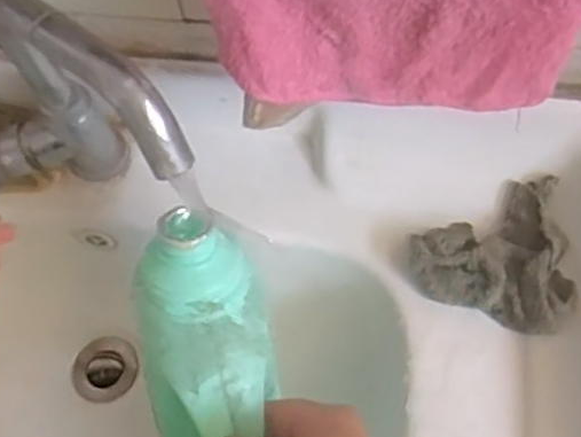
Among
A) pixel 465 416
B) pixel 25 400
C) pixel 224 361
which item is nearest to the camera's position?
pixel 224 361

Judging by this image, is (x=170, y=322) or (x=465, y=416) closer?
(x=170, y=322)

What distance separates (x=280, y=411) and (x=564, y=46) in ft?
0.823

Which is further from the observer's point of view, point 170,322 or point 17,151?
point 17,151

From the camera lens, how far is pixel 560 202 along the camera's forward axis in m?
0.546

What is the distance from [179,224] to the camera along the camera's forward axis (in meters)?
0.397

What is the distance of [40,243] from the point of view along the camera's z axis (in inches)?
25.86

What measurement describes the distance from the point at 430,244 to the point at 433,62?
17.3cm

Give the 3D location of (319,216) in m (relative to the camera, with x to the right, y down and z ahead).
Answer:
(0.024, -0.002, 0.607)

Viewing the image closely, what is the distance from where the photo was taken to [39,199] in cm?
64.8

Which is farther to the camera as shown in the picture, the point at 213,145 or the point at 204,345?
the point at 213,145

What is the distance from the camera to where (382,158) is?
0.593 m

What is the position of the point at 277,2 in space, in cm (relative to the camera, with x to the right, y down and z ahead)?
(-0.7, -11.6, 38.5)

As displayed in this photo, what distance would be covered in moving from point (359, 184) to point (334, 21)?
228 mm

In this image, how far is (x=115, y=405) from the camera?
2.183ft

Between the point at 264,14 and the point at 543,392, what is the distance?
0.314 metres

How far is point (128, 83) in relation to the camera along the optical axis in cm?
35.2

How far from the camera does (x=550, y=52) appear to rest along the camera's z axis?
384 mm

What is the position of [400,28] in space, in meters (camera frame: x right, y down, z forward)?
(0.060, -0.104, 0.390)

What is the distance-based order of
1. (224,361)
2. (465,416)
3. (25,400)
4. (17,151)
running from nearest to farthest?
(224,361), (465,416), (17,151), (25,400)

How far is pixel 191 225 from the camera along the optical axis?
15.74 inches

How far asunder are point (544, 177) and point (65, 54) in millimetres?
370

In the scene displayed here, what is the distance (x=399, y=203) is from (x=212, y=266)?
9.63 inches
